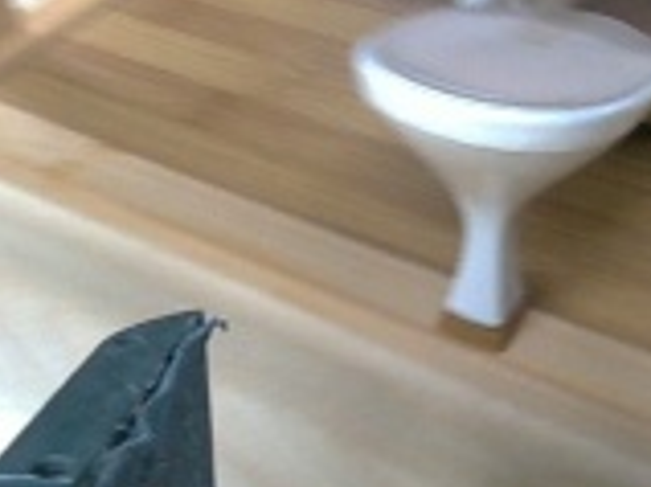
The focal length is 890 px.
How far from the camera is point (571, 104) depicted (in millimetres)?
142

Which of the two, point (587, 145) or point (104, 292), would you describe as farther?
point (104, 292)

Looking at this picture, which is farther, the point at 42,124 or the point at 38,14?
the point at 38,14

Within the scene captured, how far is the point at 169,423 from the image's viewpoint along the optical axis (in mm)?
85

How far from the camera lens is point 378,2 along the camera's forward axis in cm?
31.6

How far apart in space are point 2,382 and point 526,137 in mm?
140

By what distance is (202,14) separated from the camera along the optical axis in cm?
32.3

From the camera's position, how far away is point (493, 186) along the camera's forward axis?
161mm

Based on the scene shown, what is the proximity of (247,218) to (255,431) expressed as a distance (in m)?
0.062

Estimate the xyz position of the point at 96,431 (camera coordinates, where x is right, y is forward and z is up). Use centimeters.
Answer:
(-1.9, 7.5, -1.6)

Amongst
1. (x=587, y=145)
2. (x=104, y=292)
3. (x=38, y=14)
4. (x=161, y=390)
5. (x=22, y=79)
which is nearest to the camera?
(x=161, y=390)

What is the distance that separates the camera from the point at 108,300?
230 mm

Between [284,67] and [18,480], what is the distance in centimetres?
23.6

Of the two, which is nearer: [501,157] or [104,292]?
[501,157]

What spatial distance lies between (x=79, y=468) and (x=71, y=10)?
0.288 m

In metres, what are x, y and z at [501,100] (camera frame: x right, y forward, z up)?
(0.028, 0.141, 0.022)

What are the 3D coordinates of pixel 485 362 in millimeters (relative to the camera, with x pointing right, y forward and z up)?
(35, 192, -26)

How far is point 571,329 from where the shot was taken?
192 millimetres

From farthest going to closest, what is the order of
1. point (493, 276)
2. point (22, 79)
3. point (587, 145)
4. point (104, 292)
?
point (22, 79)
point (104, 292)
point (493, 276)
point (587, 145)

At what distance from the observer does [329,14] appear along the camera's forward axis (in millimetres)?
313

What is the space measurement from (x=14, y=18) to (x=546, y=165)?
226 millimetres

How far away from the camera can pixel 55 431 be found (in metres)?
0.075

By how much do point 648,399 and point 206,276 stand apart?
0.375ft
